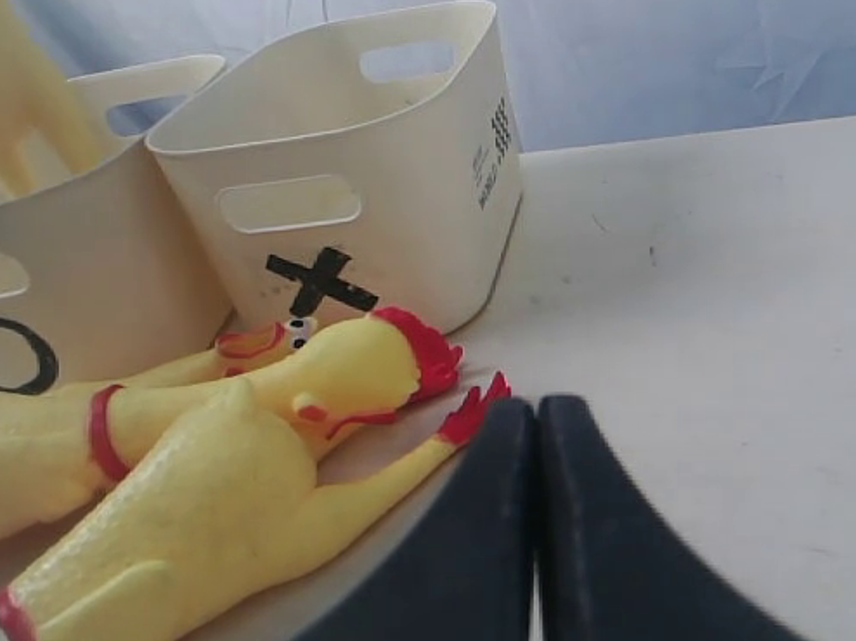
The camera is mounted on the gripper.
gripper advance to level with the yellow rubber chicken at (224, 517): 18 cm
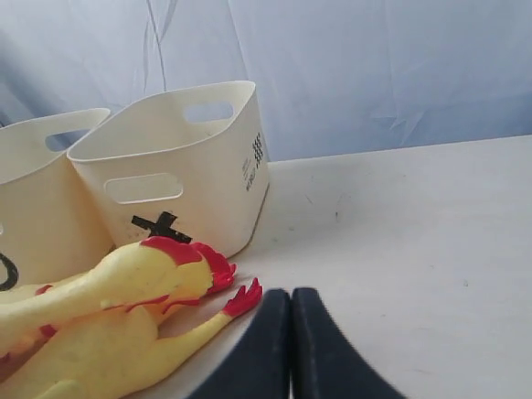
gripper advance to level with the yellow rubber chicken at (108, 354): 18 cm
